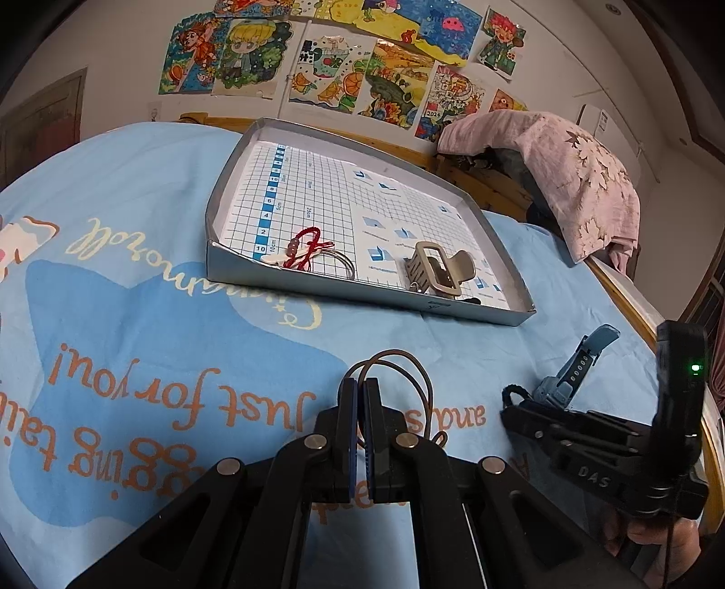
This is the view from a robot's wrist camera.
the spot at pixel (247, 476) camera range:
6.1cm
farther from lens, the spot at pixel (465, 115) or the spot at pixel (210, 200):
The spot at pixel (465, 115)
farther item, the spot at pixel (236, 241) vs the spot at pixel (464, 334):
The spot at pixel (464, 334)
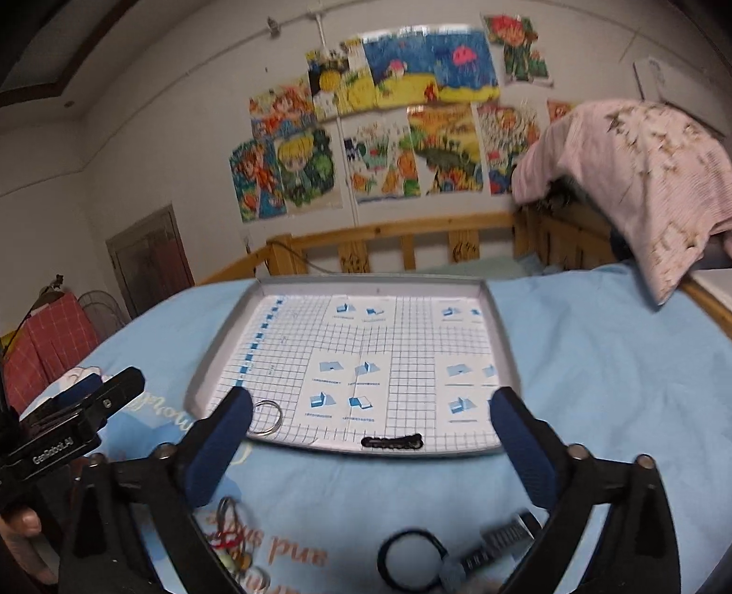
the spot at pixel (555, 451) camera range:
6.0cm
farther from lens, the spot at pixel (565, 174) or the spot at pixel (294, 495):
The spot at pixel (565, 174)
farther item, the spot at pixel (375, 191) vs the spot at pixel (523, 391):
The spot at pixel (375, 191)
